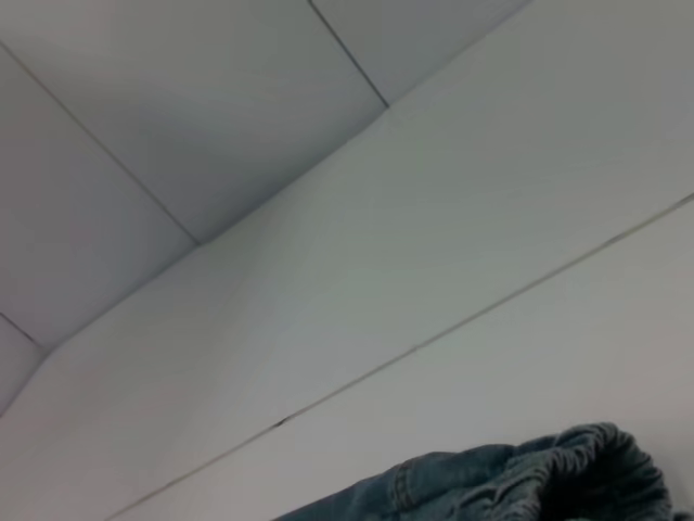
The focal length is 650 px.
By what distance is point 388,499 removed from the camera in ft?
0.977

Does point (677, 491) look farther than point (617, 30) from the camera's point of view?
No

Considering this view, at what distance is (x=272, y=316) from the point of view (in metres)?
0.626

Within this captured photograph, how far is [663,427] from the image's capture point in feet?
0.848

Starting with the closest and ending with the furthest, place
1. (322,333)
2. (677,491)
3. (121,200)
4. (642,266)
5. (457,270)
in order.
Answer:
(677,491) → (642,266) → (457,270) → (322,333) → (121,200)

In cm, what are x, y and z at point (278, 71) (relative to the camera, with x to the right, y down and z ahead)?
(-10.0, -25.5, 87.9)

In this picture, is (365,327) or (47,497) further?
(47,497)

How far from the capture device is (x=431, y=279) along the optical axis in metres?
0.475

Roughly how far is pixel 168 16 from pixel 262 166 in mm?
230

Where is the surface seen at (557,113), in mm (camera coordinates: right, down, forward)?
(169, -123, 547)

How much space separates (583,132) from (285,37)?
0.488m

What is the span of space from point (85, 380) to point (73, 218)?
0.890ft

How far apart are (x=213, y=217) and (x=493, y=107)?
1.672ft

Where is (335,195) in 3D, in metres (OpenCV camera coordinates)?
(-0.021, -0.079, 0.784)

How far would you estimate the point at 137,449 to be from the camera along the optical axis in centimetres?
60.0

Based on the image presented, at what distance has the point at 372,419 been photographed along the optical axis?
39.1 cm

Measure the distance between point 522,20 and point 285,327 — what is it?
49.0cm

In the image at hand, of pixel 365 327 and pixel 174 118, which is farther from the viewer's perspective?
pixel 174 118

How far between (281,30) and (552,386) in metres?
0.673

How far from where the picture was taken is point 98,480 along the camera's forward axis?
0.606 metres

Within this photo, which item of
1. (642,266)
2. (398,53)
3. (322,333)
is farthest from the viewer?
(398,53)

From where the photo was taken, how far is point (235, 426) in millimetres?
505

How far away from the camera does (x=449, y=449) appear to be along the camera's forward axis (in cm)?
32.7
